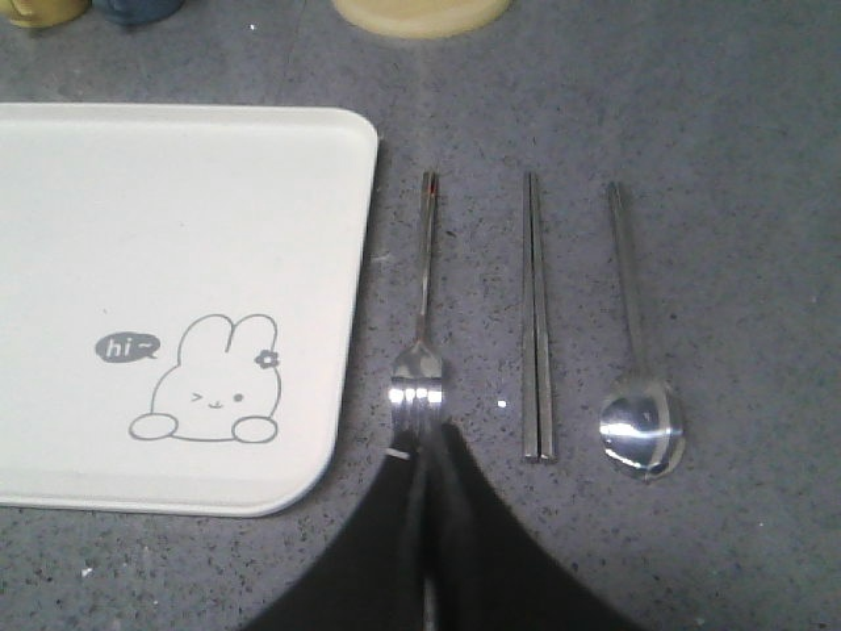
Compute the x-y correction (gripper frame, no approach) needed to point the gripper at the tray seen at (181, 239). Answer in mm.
Left 138 millimeters and down 26 millimeters
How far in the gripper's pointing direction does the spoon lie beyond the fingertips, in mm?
160 millimeters
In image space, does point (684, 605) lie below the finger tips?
Yes
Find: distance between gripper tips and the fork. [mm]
189 millimeters
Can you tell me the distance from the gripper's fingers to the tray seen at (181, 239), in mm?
294 millimeters
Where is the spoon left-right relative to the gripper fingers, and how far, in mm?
Right 97 millimeters
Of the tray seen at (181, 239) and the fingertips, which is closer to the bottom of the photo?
The fingertips
